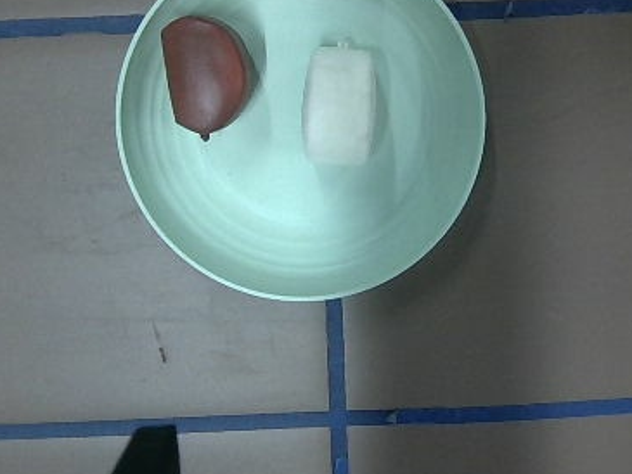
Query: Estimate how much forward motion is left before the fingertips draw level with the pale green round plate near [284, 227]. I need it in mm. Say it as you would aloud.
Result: Three hundred three millimetres.
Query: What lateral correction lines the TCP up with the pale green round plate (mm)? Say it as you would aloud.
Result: Left fifty-six millimetres.
